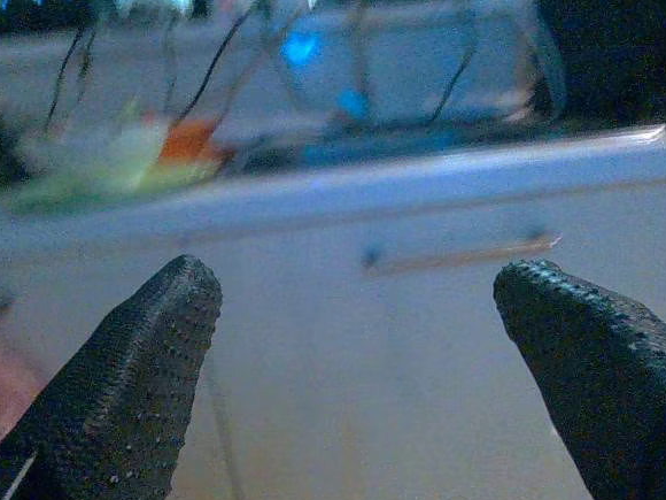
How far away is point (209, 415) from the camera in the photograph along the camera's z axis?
0.510 m

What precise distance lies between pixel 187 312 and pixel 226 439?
1.608ft

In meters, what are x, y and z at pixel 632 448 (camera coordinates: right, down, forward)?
(0.042, 0.028, 0.065)

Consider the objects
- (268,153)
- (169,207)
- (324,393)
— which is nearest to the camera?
(169,207)

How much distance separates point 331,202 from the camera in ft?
1.461

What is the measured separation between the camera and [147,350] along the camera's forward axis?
0.070m

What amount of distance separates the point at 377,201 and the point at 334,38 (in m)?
0.549

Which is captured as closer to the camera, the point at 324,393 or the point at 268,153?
the point at 324,393

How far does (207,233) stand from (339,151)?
44.6 cm

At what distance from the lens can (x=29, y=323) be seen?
18.06 inches

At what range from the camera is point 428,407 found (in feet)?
1.737

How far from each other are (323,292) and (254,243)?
8.6cm

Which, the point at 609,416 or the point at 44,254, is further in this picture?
the point at 44,254

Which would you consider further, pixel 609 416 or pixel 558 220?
pixel 558 220

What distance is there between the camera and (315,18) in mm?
849

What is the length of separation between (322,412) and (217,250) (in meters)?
0.219

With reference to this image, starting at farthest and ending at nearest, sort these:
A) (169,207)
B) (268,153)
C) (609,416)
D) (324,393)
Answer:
(268,153)
(324,393)
(169,207)
(609,416)

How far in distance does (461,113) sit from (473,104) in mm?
31

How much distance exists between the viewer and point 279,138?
0.927 m

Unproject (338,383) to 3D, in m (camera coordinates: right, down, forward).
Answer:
(0.005, 0.146, 0.509)

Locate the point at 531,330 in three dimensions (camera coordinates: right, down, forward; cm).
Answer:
(4.0, 1.6, 9.4)

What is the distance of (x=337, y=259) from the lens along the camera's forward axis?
463 mm

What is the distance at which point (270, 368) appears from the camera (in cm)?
49.6
